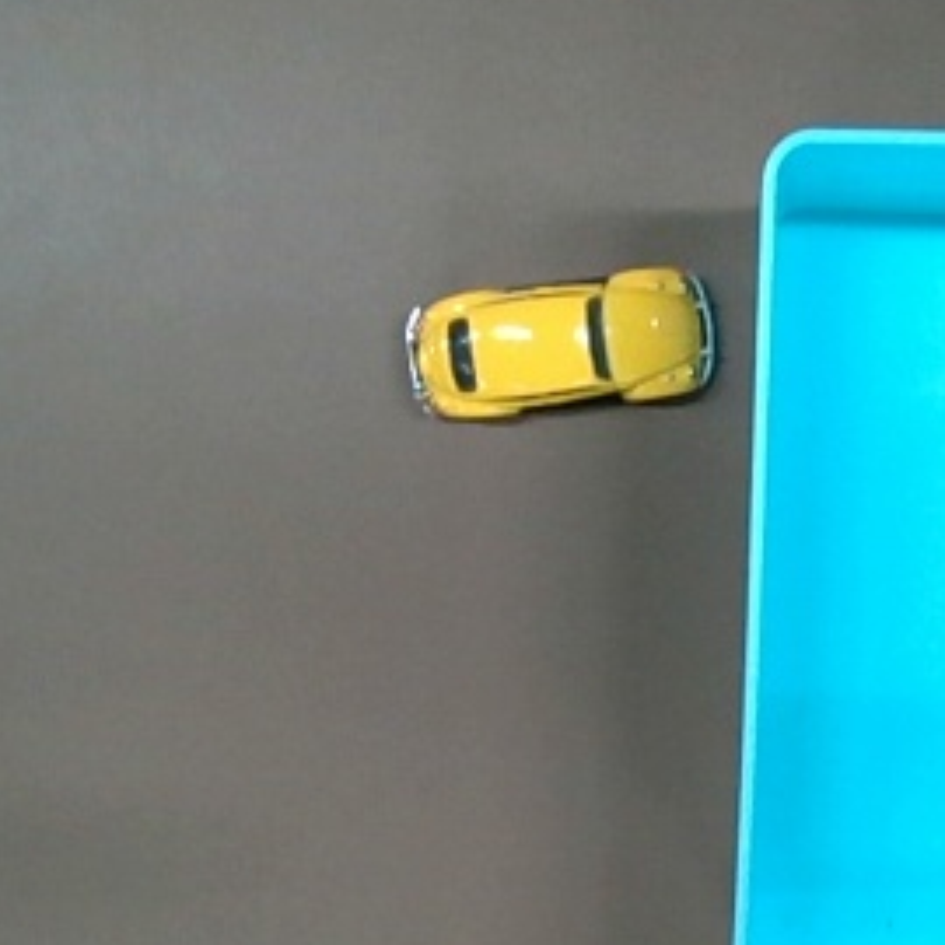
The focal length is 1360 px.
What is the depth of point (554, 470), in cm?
52.3
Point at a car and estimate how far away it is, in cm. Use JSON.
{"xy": [558, 344], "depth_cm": 48.3}
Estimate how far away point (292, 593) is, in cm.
53.4
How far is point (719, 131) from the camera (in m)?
0.499
